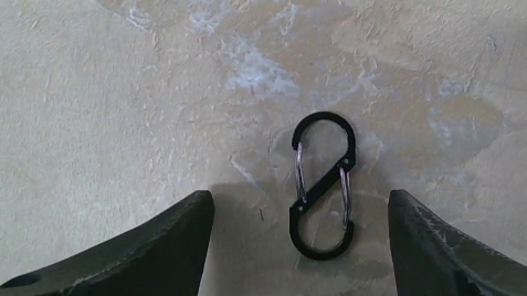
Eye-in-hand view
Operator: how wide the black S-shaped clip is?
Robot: Maybe 0.7 inches.
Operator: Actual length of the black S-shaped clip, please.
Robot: I'd guess 2.1 inches.
